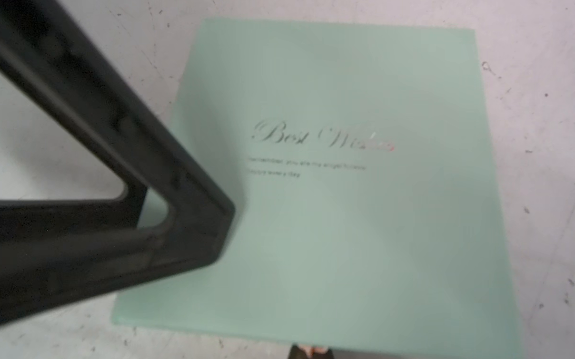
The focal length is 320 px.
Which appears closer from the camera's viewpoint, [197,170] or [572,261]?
[197,170]

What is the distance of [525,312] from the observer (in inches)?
3.92

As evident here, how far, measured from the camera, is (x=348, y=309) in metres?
0.075

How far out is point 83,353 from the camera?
108mm

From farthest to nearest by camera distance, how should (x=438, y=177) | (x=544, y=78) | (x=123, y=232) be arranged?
(x=544, y=78) > (x=438, y=177) > (x=123, y=232)

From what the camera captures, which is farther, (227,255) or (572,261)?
(572,261)

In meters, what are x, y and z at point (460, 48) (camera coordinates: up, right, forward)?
(0.043, 0.061, 0.107)

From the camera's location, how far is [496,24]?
0.153 m

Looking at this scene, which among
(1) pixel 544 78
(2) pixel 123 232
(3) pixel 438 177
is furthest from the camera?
(1) pixel 544 78

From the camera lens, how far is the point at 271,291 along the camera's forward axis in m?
0.078

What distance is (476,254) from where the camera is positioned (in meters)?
0.078

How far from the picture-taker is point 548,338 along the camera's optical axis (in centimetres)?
9.6

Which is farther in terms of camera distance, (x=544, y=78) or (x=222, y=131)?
(x=544, y=78)

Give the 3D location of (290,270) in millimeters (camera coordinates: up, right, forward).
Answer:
(-21, 1, 81)

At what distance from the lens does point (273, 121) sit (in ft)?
0.333

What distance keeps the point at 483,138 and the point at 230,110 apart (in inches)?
3.13

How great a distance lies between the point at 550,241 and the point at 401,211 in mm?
68

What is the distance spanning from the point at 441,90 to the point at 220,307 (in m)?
0.090

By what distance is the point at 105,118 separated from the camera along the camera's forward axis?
59 mm

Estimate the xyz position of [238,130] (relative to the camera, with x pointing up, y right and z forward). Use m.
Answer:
(0.014, -0.015, 0.101)

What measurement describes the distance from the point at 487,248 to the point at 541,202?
5.8cm

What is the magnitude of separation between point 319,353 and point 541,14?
7.31 inches

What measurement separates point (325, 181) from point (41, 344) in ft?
0.340
